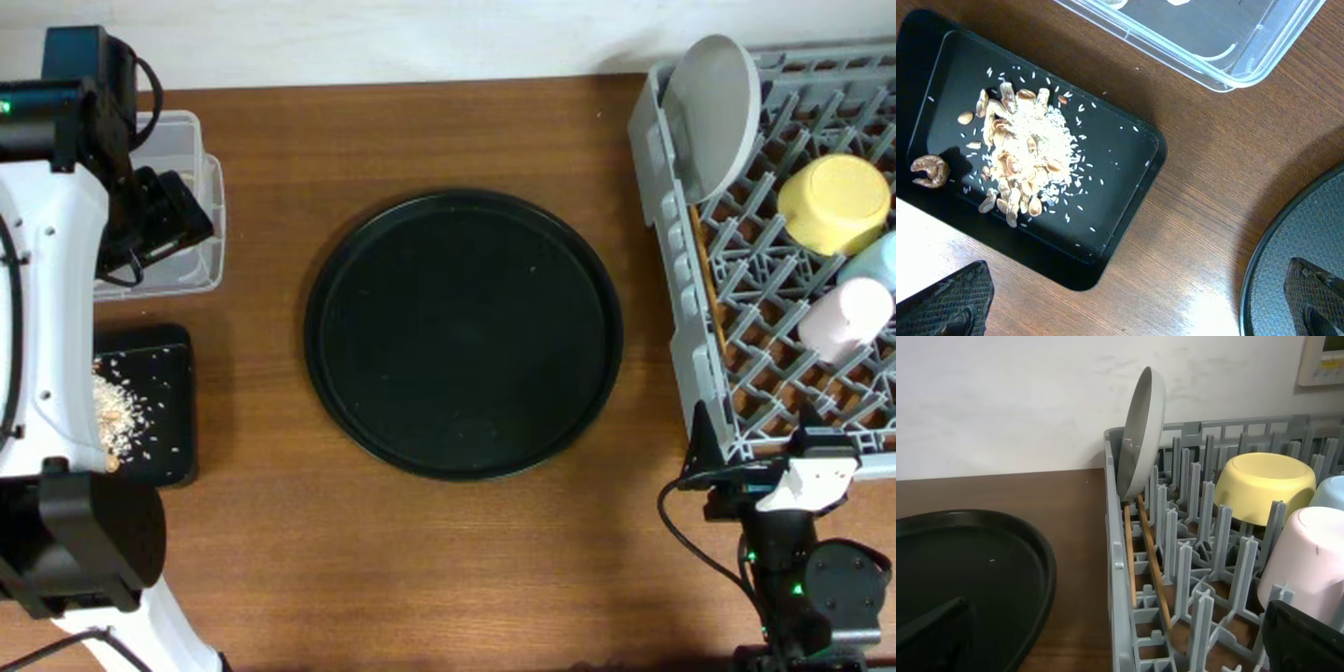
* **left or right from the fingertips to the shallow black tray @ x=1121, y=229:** left
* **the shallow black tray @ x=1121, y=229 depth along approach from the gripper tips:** 192 millimeters
